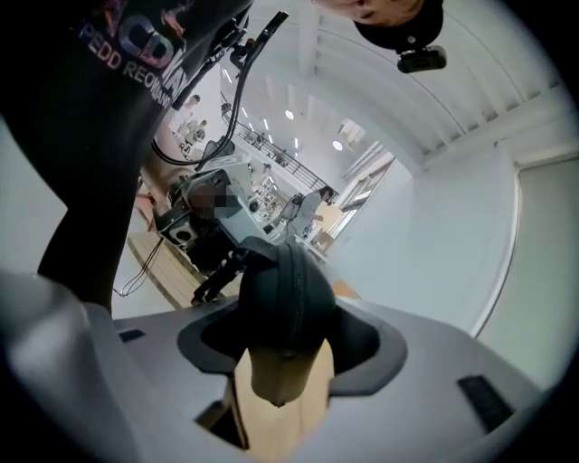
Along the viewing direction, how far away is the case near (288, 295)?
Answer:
Approximately 3.3 inches
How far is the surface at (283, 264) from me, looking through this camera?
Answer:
Approximately 3.6 inches
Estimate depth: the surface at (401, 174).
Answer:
Approximately 74.8 inches
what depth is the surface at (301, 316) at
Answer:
Approximately 3.1 inches
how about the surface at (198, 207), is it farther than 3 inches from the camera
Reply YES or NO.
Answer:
YES
